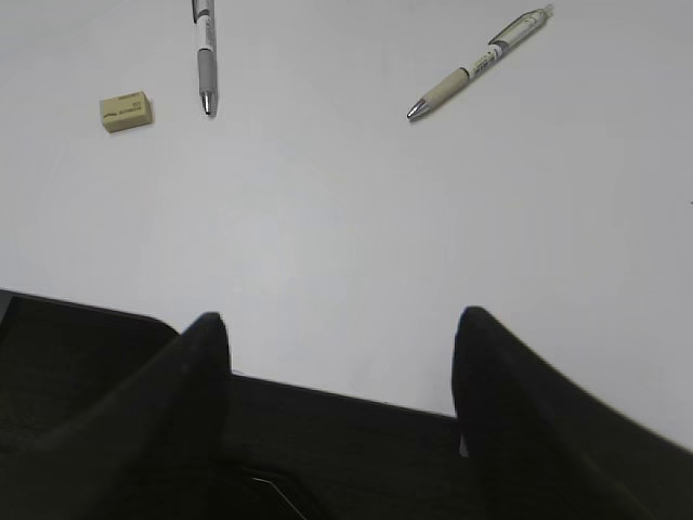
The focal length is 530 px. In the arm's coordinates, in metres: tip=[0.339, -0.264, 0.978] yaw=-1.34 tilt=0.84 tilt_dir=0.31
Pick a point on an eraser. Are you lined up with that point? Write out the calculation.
Eraser: at (128, 111)
Where the gripper would land, going straight down: (378, 454)
Error right in the picture ≈ -0.163 m
Error up in the picture ≈ 0.210 m
Picture right, in the arm's axes = (cos(yaw), sin(yaw)) = (cos(-1.34), sin(-1.34)) = (0.229, -0.973)
Picture up, in the arm's axes = (-sin(yaw), cos(yaw)) = (0.973, 0.229)
Move = error right · picture right + error up · picture up = -0.163 · (0.229, -0.973) + 0.210 · (0.973, 0.229) = (0.167, 0.207) m
Goal = tip + move = (0.339, -0.264) + (0.167, 0.207) = (0.506, -0.057) m
Distance to move = √(0.167² + 0.207²) = 0.266 m
Lined up (within 0.02 m)? 0.266 ≥ 0.02, so no
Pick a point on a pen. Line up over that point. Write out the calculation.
Pen: at (535, 18)
Where the gripper would land, going straight down: (378, 454)
Error right in the picture ≈ 0.132 m
Error up in the picture ≈ 0.281 m
Picture right, in the arm's axes = (cos(yaw), sin(yaw)) = (cos(-1.34), sin(-1.34)) = (0.229, -0.973)
Picture up, in the arm's axes = (-sin(yaw), cos(yaw)) = (0.973, 0.229)
Move = error right · picture right + error up · picture up = 0.132 · (0.229, -0.973) + 0.281 · (0.973, 0.229) = (0.304, -0.064) m
Goal = tip + move = (0.339, -0.264) + (0.304, -0.064) = (0.643, -0.328) m
Distance to move = √(0.304² + (-0.064)²) = 0.311 m
Lined up before moving (within 0.02 m)? 0.311 ≥ 0.02, so no
